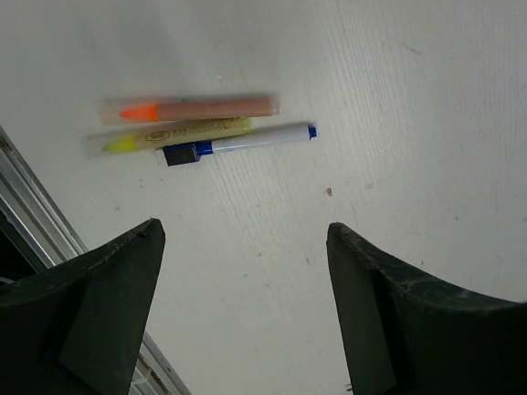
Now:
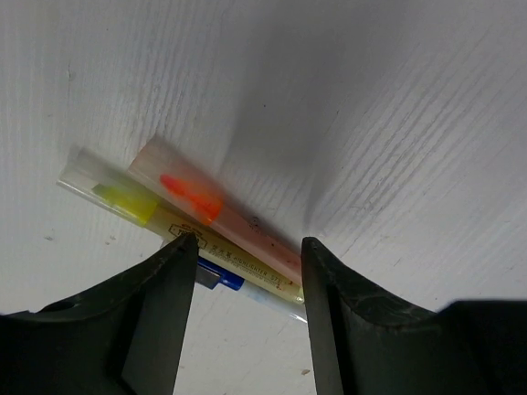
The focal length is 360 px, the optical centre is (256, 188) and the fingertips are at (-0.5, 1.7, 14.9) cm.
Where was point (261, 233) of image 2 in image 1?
[190, 104]
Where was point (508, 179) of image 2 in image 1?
out of view
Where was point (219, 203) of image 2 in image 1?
[154, 106]
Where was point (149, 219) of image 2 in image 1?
[135, 143]
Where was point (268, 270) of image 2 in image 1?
[212, 122]
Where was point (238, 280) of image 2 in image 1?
[207, 144]
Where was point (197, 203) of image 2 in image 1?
[143, 112]
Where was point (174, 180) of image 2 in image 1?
[127, 111]
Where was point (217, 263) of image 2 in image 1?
[184, 141]
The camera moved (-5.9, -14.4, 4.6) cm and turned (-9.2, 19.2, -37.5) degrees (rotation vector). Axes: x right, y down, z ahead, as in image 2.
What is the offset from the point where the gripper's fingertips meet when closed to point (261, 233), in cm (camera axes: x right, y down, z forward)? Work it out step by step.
Same point in image 1: (190, 104)
Lens distortion: small
With the camera's turn undone = (190, 104) rotated by (9.2, -19.2, 37.5) degrees = (153, -37)
Disparity in y = -37 - 233 = -270 px
Pixels from centre = -37 - 188 = -225 px
Depth = (focal length · move down - pixels from centre · move ahead) / disparity = (360 · (-14.4) - (-225) · 4.6) / (-270) = (-5184 - (-1035)) / (-270) = -4149 / (-270) = 15.4 cm
Right of the camera = (x - centre x) · depth / focal length = (261 - 256) · 15.4 / 360 = 0.2 cm
Down from the camera = (y - centre y) · depth / focal length = (233 - 188) · 15.4 / 360 = 1.9 cm
From the fingertips = (right, down, depth) - fingertips = (0.2, 1.9, 15.4) - (-0.5, 1.7, 14.9) = (0.7, 0.2, 0.5) cm
Between the fingers? yes
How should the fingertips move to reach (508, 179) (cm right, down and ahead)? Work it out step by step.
Same point in image 1: out of view, so can't triangulate
Estimated depth ≈ 13.2 cm
Right of the camera ≈ 9.4 cm
Down from the camera ≈ -0.3 cm
From the fingertips = (right, down, depth) - fingertips = (9.4, -0.3, 13.2) - (-0.5, 1.7, 14.9) = (9.9, -2.0, -1.7) cm
Between the fingers? no
